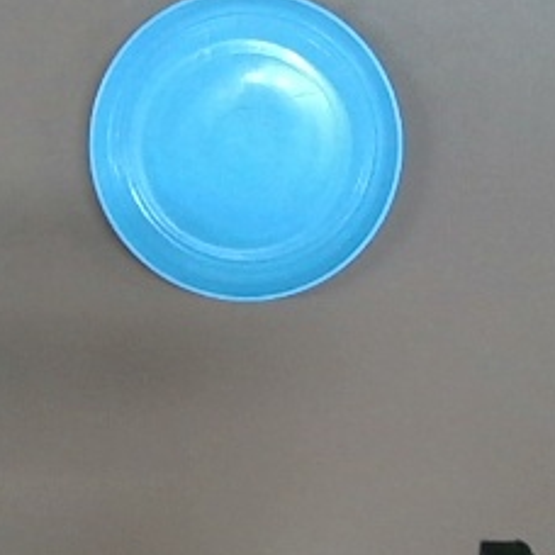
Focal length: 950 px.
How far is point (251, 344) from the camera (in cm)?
63.7
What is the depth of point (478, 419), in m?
0.641
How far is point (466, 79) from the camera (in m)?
0.607
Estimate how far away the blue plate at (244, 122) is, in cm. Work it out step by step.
Actual span ≈ 19.6 cm
Opposite edges: (135, 34), (356, 255)
Span in pixels = √((356 − 135)² + (255 − 34)²) = 313 px
Depth = focal length × actual span / span in pixels = 950 × 19.6 / 313 = 59.5 cm
